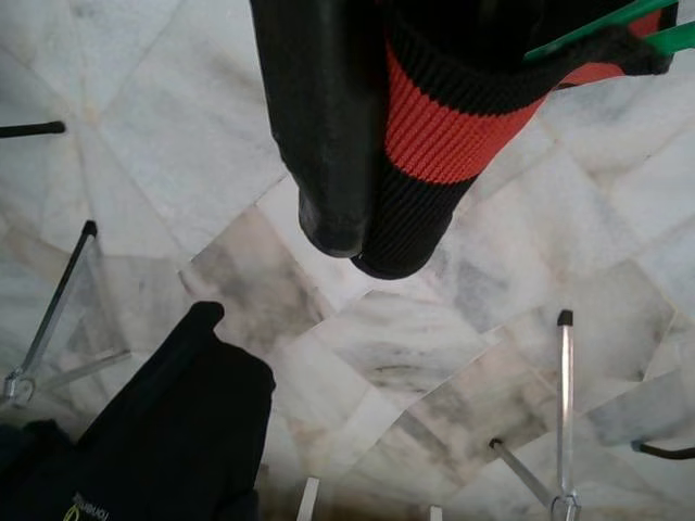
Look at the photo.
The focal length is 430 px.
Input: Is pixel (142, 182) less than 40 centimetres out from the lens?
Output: Nope
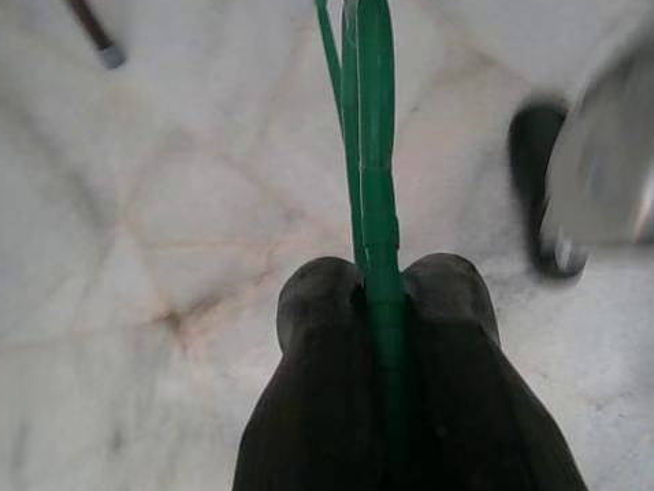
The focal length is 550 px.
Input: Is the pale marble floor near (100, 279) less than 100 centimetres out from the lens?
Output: Yep
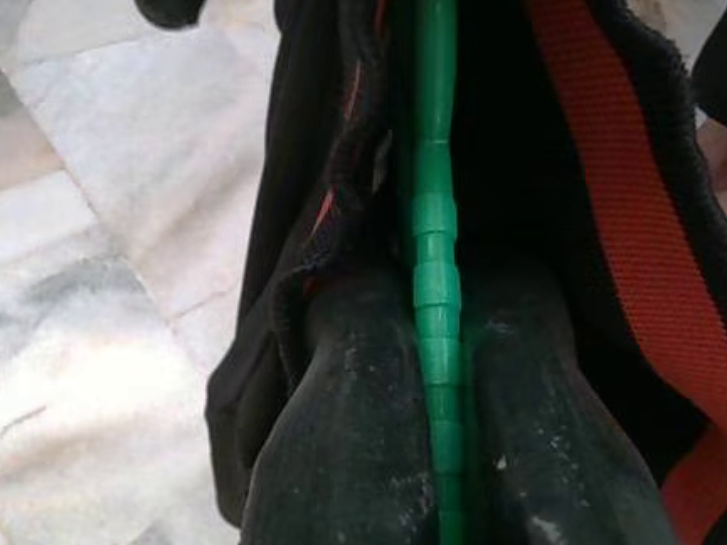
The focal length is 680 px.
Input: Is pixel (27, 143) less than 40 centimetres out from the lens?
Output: Nope
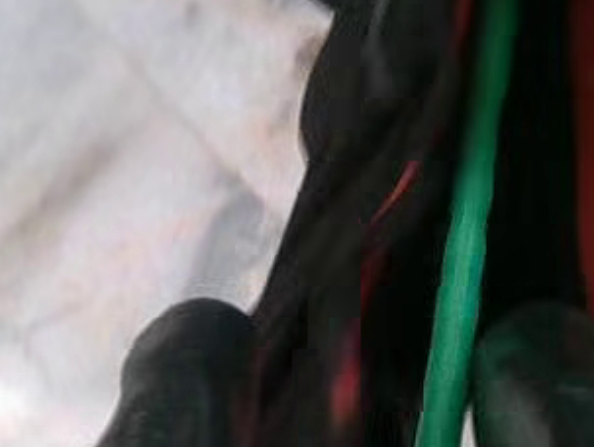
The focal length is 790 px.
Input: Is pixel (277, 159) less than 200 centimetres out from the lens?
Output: Yep
